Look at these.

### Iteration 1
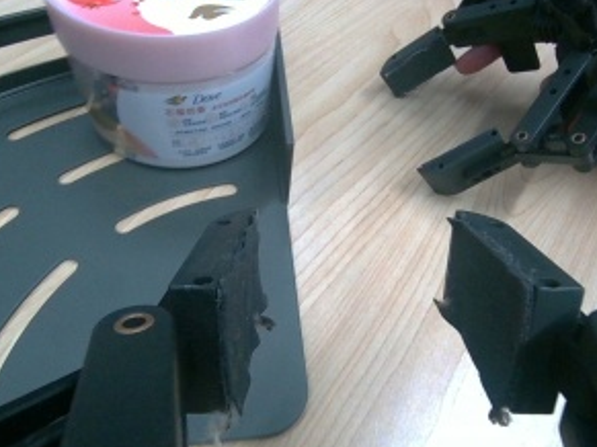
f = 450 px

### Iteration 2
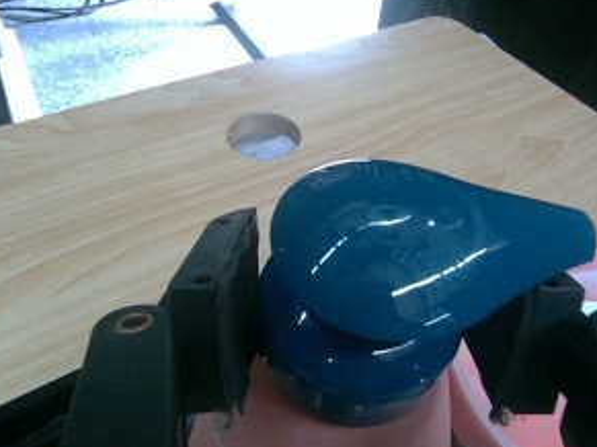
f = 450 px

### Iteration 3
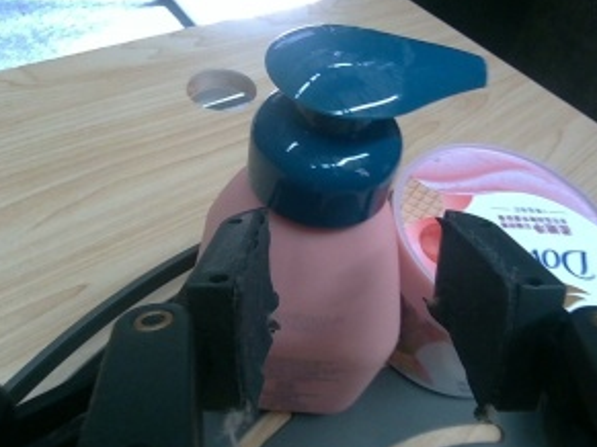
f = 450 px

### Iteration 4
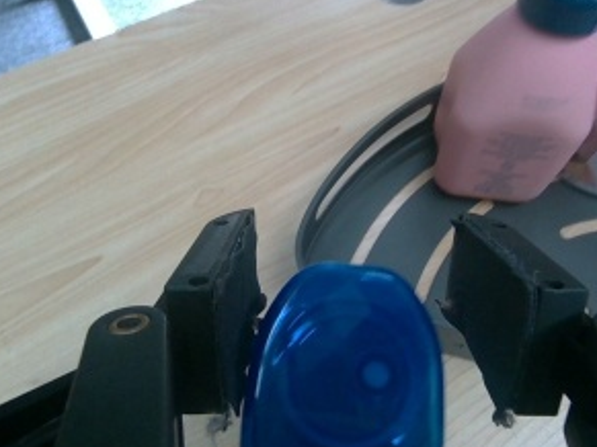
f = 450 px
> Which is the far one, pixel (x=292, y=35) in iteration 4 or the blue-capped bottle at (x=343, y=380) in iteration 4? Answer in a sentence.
When pixel (x=292, y=35) in iteration 4 and the blue-capped bottle at (x=343, y=380) in iteration 4 are compared by camera distance, the farther is pixel (x=292, y=35) in iteration 4.
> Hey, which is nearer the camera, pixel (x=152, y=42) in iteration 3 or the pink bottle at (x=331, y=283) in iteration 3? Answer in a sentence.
Of pixel (x=152, y=42) in iteration 3 and the pink bottle at (x=331, y=283) in iteration 3, nearest the camera position is the pink bottle at (x=331, y=283) in iteration 3.
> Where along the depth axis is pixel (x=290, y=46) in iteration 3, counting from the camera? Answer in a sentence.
The camera sees pixel (x=290, y=46) in iteration 3 at a depth of 0.097m.
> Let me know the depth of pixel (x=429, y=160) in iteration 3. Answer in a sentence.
Relative to the camera, pixel (x=429, y=160) in iteration 3 sits at a depth of 0.193m.
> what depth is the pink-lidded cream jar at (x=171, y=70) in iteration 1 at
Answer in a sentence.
Seen from the camera, the pink-lidded cream jar at (x=171, y=70) in iteration 1 lies at a depth of 0.172m.
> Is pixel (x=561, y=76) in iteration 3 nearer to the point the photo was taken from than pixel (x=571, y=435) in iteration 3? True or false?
False.
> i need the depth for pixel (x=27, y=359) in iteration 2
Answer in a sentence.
The image puts pixel (x=27, y=359) in iteration 2 at a depth of 0.199m.
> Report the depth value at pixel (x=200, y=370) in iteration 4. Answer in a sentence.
Pixel (x=200, y=370) in iteration 4 sits 0.076m from the camera.
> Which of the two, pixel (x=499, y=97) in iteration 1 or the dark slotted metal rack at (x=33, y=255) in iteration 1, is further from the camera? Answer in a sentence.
Looking at pixel (x=499, y=97) in iteration 1 and the dark slotted metal rack at (x=33, y=255) in iteration 1, the one further back is pixel (x=499, y=97) in iteration 1.
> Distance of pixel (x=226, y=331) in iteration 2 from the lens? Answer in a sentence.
Pixel (x=226, y=331) in iteration 2 has a depth from the camera of 0.075m.
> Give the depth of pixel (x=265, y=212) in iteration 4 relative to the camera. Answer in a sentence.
In camera coordinates, pixel (x=265, y=212) in iteration 4 has a depth of 0.282m.
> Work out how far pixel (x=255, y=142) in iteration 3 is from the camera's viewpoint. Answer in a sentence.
The image puts pixel (x=255, y=142) in iteration 3 at a depth of 0.107m.
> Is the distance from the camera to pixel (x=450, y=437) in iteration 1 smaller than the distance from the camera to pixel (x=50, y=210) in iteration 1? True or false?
True.
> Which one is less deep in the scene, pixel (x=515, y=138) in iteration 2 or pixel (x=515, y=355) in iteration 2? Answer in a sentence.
Between pixel (x=515, y=138) in iteration 2 and pixel (x=515, y=355) in iteration 2, the one closer to the camera is pixel (x=515, y=355) in iteration 2.
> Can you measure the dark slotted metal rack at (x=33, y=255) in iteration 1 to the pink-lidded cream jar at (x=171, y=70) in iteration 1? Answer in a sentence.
The 3D distance between the dark slotted metal rack at (x=33, y=255) in iteration 1 and the pink-lidded cream jar at (x=171, y=70) in iteration 1 comes to 0.094m.
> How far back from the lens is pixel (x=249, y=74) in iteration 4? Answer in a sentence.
Relative to the camera, pixel (x=249, y=74) in iteration 4 sits at a depth of 0.346m.
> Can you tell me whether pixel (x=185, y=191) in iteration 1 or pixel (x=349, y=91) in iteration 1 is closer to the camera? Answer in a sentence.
Between pixel (x=185, y=191) in iteration 1 and pixel (x=349, y=91) in iteration 1, the one that comes first in depth is pixel (x=185, y=191) in iteration 1.
